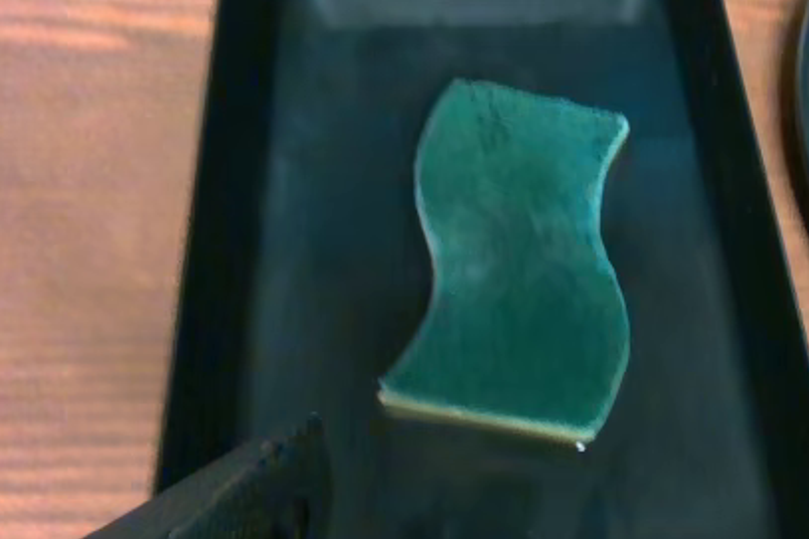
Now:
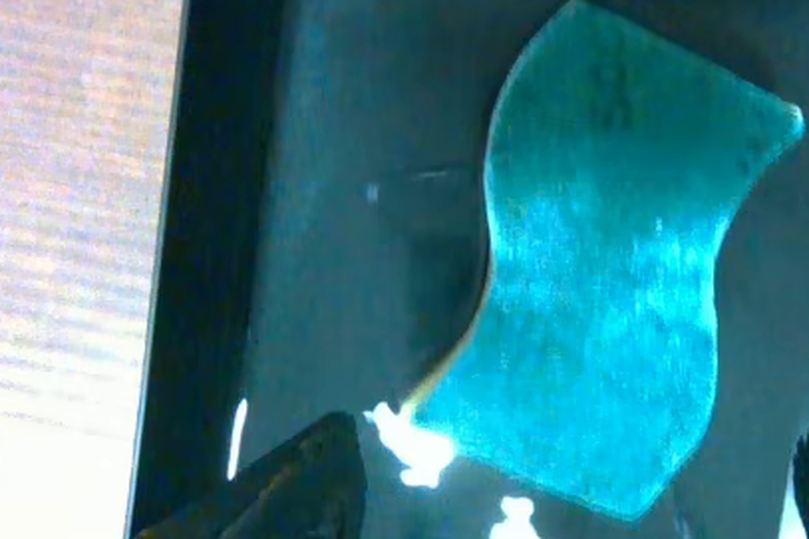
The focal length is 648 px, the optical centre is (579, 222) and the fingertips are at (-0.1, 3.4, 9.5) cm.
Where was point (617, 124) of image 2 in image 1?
[500, 144]
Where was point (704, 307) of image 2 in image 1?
[599, 258]
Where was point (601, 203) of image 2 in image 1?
[501, 197]
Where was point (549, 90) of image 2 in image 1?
[450, 133]
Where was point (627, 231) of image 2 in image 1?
[525, 212]
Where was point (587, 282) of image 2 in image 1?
[505, 253]
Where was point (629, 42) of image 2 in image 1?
[496, 96]
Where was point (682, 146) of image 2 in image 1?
[549, 151]
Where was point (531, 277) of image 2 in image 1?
[465, 261]
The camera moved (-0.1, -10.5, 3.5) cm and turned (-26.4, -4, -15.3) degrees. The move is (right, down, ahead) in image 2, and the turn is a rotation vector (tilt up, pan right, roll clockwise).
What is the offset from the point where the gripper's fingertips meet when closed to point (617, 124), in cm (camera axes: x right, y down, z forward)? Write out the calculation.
Same point in image 1: (500, 144)
Lens distortion: small
With the camera's turn undone = (500, 144) rotated by (26.4, 4, 15.3) degrees = (608, -215)
Shift in y = -215 - 124 = -339 px
Pixels from centre = -215 - 222 = -437 px
Depth = (focal length * move down - pixels from centre * move ahead) / shift = (648 * (-10.5) - (-437) * 3.5) / (-339) = (-6804 - (-1529.5)) / (-339) = -5274.5 / (-339) = 15.6 cm
Right of the camera = (x - centre x) * depth / focal length = (617 - 579) * 15.6 / 648 = 0.9 cm
Down from the camera = (y - centre y) * depth / focal length = (124 - 222) * 15.6 / 648 = -2.4 cm
Offset = (right, down, depth) - fingertips = (0.9, -2.4, 15.6) - (-0.1, 3.4, 9.5) = (1.0, -5.8, 6.1) cm
If I closed now, would that point be between the fingertips? no
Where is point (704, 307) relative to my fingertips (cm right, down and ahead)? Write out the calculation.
Same point in image 1: (599, 258)
Lens distortion: small
With the camera's turn undone = (599, 258) rotated by (26.4, 4, 15.3) degrees = (680, -42)
Shift in y = -42 - 307 = -349 px
Pixels from centre = -42 - 222 = -264 px
Depth = (focal length * move down - pixels from centre * move ahead) / shift = (648 * (-10.5) - (-264) * 3.5) / (-349) = (-6804 - (-924)) / (-349) = -5880 / (-349) = 16.8 cm
Right of the camera = (x - centre x) * depth / focal length = (704 - 579) * 16.8 / 648 = 3.2 cm
Down from the camera = (y - centre y) * depth / focal length = (307 - 222) * 16.8 / 648 = 2.2 cm
Offset = (right, down, depth) - fingertips = (3.2, 2.2, 16.8) - (-0.1, 3.4, 9.5) = (3.3, -1.2, 7.3) cm
If I closed now, would that point be between the fingertips? no
